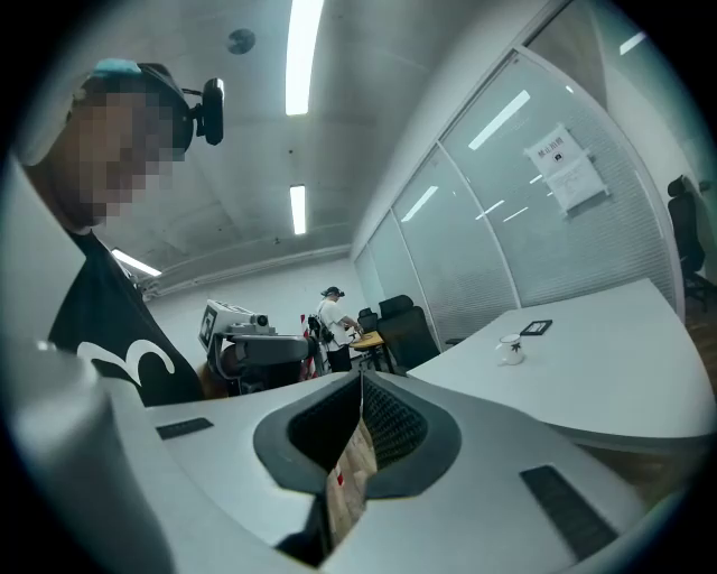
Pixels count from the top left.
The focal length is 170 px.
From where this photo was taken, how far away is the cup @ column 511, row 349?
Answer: Its depth is about 0.45 m.
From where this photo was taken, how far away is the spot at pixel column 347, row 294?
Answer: Its depth is about 4.08 m.
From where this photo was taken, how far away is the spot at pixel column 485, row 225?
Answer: Its depth is about 1.14 m.
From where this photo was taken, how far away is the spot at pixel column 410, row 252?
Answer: Its depth is about 2.15 m.
